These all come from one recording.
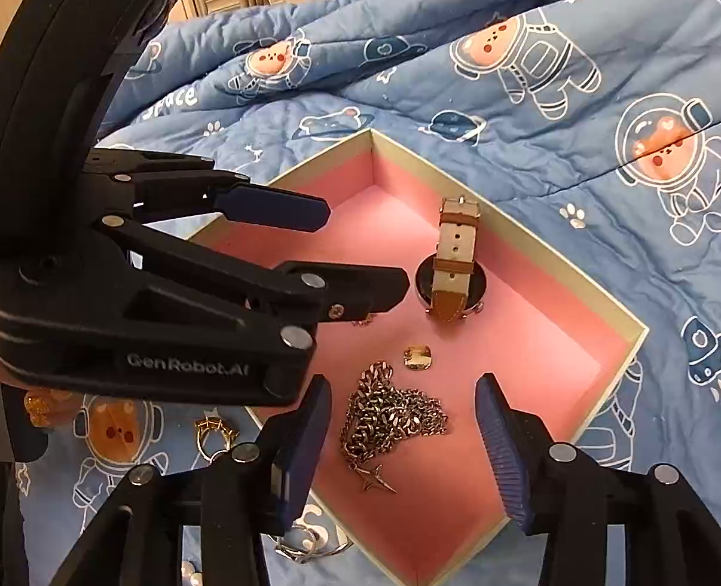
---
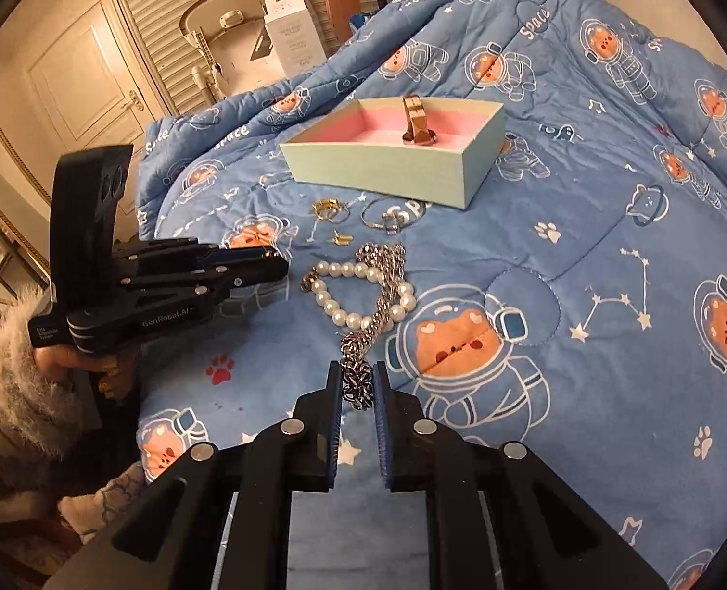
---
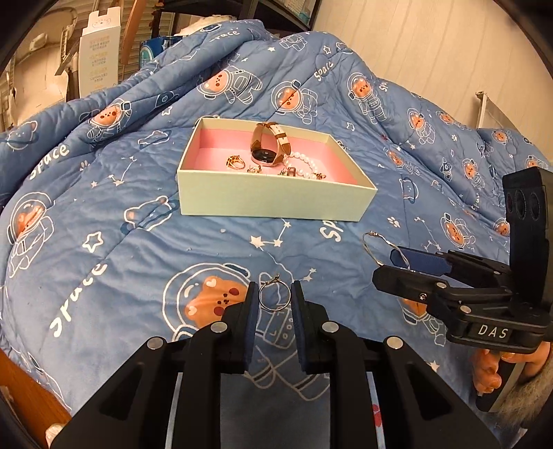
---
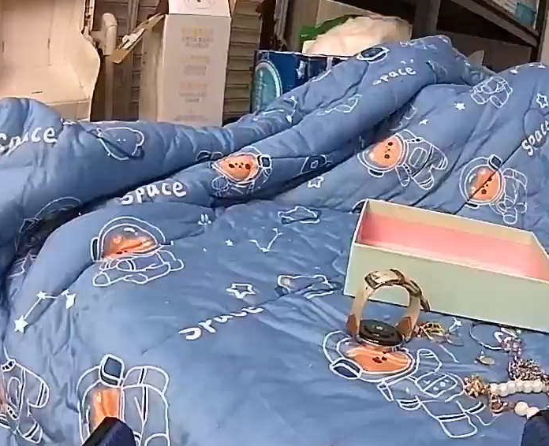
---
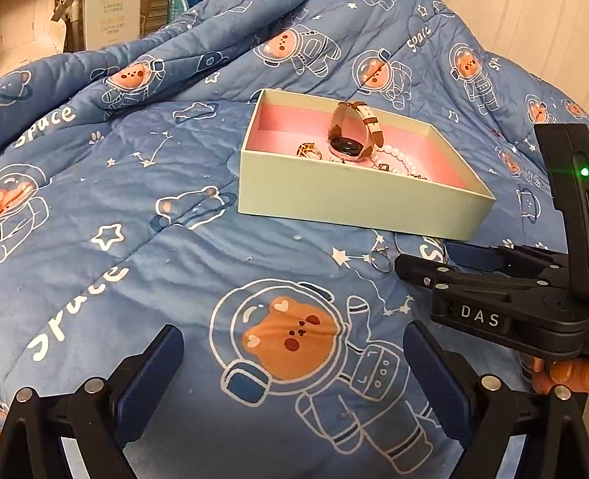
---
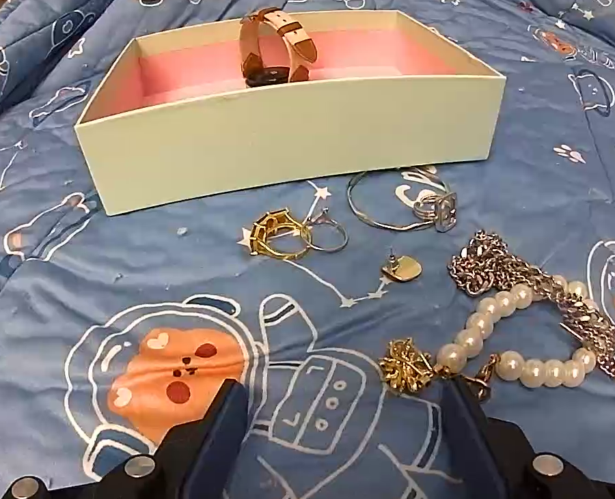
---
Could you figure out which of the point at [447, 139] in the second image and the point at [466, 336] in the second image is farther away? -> point at [447, 139] in the second image
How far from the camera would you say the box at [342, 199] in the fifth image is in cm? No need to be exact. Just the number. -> 19
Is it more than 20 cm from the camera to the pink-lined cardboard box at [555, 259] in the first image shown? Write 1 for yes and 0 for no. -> 0
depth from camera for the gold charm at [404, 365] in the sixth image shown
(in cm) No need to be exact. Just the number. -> 12
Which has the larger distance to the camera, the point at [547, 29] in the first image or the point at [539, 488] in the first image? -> point at [547, 29] in the first image
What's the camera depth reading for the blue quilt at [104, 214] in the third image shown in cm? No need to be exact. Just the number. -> 15
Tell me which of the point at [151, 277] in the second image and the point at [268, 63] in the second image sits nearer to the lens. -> point at [151, 277] in the second image
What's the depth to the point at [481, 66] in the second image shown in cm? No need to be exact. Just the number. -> 30
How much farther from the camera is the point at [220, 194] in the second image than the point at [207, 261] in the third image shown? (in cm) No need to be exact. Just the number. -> 18
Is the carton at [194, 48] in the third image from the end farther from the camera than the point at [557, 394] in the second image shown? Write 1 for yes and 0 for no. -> 1
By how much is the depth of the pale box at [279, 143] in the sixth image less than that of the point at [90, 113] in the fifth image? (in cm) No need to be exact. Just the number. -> 4
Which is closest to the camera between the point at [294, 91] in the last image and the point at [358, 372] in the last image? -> point at [358, 372] in the last image
